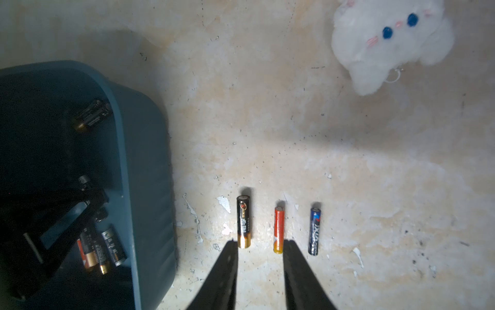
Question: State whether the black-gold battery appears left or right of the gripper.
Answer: Left.

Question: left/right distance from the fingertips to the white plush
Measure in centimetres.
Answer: Right 8.8 cm.

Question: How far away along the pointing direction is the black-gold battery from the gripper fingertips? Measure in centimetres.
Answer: 6.4 cm.

